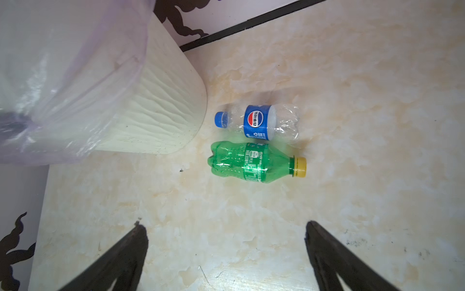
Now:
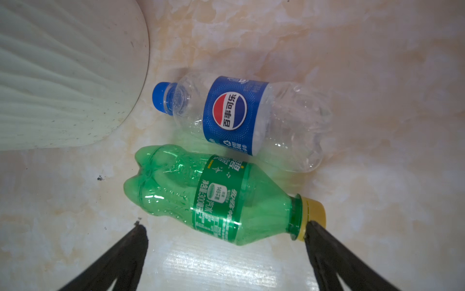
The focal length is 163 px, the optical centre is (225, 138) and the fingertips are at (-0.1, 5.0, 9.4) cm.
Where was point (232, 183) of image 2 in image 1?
[260, 149]
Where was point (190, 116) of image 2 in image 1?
[234, 126]
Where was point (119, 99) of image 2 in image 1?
[196, 123]
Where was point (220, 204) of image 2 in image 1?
[255, 158]
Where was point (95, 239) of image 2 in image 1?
[179, 208]
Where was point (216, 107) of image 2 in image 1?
[249, 118]
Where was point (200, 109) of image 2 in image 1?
[241, 121]
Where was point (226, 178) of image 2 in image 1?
[257, 148]
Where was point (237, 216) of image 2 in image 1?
[264, 165]
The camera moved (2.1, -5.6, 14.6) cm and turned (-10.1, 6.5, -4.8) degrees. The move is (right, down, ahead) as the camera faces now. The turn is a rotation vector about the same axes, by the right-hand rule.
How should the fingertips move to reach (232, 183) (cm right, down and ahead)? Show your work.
Match in image 1: (260, 149)
Lens distortion: small
Without the rotation = (260, 149) rotated by (10.1, -6.5, 4.8) degrees = (241, 122)
Shift in y = 122 - 183 = -61 px
Pixels from centre = 122 - 138 = -16 px
Depth = (focal length * move down - pixels from centre * move ahead) / shift = (163 * (-5.6) - (-16) * 14.6) / (-61) = (-912.8 - (-233.6)) / (-61) = -679.2 / (-61) = 11.1 cm
Right of the camera: about 0.5 cm
Down from the camera: about 2.9 cm
Offset = (right, down, depth) - fingertips = (0.5, 2.9, 11.1) - (-0.1, 5.0, 9.4) = (0.6, -2.1, 1.7) cm
Between the fingers? no
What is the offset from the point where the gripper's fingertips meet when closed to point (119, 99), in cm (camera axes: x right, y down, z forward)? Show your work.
Match in image 1: (196, 123)
Lens distortion: small
Without the rotation = (196, 123) rotated by (10.1, -6.5, 4.8) degrees = (178, 89)
Shift in x = 178 - 119 = 59 px
Pixels from centre = 178 - 225 = -47 px
Depth = (focal length * move right - pixels from centre * move ahead) / shift = (163 * 2.1 - (-47) * 14.6) / 59 = (342.3 - (-686.2)) / 59 = 1028.5 / 59 = 17.4 cm
Right of the camera: about -11.3 cm
Down from the camera: about -3.9 cm
Offset = (right, down, depth) - fingertips = (-11.3, -3.9, 17.4) - (-0.1, 5.0, 9.4) = (-11.2, -8.9, 8.0) cm
Between the fingers? no
